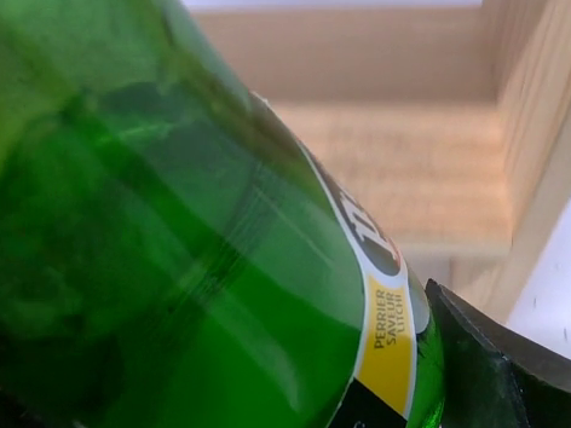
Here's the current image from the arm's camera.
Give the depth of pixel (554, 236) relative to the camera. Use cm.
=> about 44 centimetres
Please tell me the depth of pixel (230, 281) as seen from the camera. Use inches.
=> about 3 inches
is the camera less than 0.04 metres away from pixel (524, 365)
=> no
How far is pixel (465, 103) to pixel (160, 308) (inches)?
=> about 10 inches
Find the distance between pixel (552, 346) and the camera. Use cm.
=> about 38 centimetres
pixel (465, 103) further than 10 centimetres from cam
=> yes
